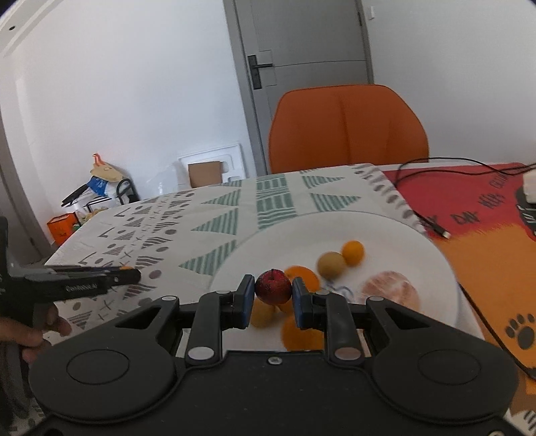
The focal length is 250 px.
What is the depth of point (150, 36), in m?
1.197
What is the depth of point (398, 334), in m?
0.060
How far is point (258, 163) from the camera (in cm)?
168.9
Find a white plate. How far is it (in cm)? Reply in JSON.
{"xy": [393, 247], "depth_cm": 22.4}
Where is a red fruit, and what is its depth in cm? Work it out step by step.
Position in the image: (272, 285)
Endpoints: (259, 298), (287, 278)
Span in pixels = sqrt((287 - 259)^2 + (298 - 278)^2) = 34 px
Real span ≈ 1.8 cm
Depth = focal length * real span / span in pixels = 250 * 1.8 / 34 = 13.2 cm
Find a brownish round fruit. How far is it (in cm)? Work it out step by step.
Position in the image: (330, 264)
Endpoints: (321, 255), (340, 274)
Span in pixels = sqrt((340 - 321)^2 + (274 - 255)^2) = 27 px
Real span ≈ 2.6 cm
Depth = focal length * real span / span in pixels = 250 * 2.6 / 27 = 24.1 cm
